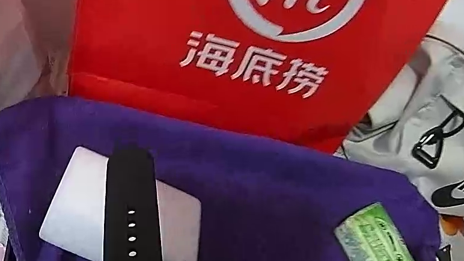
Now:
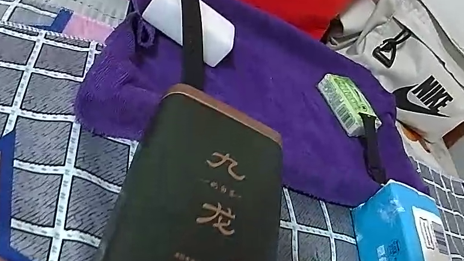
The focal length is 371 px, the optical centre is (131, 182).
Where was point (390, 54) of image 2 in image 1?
[435, 149]
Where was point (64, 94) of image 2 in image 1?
out of view
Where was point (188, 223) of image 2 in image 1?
out of view
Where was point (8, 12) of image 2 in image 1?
out of view
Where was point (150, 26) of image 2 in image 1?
out of view
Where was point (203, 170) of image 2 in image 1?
out of view
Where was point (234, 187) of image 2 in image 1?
out of view
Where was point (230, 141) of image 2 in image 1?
out of view
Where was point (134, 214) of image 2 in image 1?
out of view
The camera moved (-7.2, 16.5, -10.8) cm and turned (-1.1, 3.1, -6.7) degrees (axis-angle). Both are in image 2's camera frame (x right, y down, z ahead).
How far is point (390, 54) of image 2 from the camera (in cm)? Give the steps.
Match in image 1: (435, 149)
Lens distortion: too large to triangulate
Estimated depth ~ 37.9 cm
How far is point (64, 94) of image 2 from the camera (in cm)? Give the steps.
Match in image 1: out of view, so can't triangulate
Estimated depth ~ 24.7 cm
